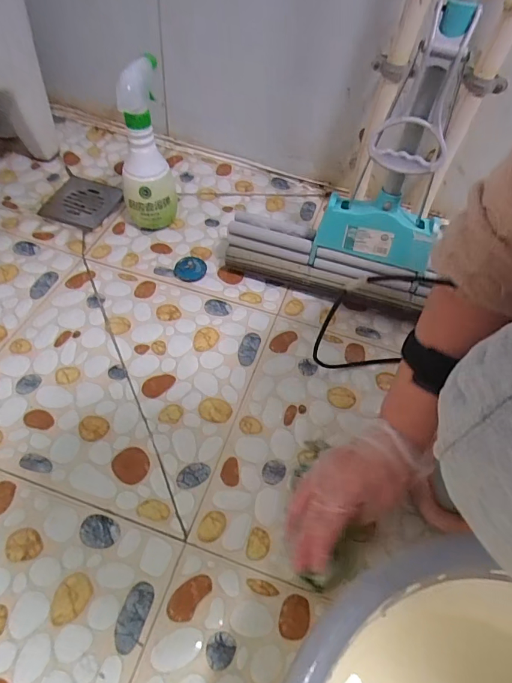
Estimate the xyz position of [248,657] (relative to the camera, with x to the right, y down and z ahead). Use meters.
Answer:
(-0.006, 0.264, 0.346)

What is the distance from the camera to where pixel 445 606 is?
1.189 feet

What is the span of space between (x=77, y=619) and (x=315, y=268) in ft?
1.50

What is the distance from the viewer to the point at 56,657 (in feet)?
1.10

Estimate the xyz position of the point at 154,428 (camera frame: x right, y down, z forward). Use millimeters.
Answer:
(-112, 97, 458)

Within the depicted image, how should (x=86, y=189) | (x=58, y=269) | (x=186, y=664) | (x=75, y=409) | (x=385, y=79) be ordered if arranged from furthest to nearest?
(x=86, y=189) → (x=58, y=269) → (x=385, y=79) → (x=75, y=409) → (x=186, y=664)

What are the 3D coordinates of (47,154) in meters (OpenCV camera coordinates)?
(-0.354, -0.317, 0.703)

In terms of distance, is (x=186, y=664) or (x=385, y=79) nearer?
(x=186, y=664)

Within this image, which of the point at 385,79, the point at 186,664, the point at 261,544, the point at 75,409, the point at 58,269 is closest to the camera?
the point at 186,664

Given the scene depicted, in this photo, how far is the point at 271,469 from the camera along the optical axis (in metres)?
0.44

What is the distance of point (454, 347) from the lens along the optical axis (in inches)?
13.43

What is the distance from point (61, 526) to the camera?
1.286 feet

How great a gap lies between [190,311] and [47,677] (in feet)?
1.28

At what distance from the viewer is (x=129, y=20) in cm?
62.3

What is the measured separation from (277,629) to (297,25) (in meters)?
0.73

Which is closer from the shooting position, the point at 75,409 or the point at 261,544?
the point at 261,544

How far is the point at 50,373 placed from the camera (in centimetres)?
48.7

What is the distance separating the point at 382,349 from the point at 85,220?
495 mm

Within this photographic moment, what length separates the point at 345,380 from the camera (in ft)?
1.68

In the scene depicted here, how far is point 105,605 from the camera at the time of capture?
0.36 metres

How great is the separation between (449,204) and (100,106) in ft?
2.12

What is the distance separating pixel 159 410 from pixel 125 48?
593 mm

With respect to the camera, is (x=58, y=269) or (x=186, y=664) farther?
(x=58, y=269)
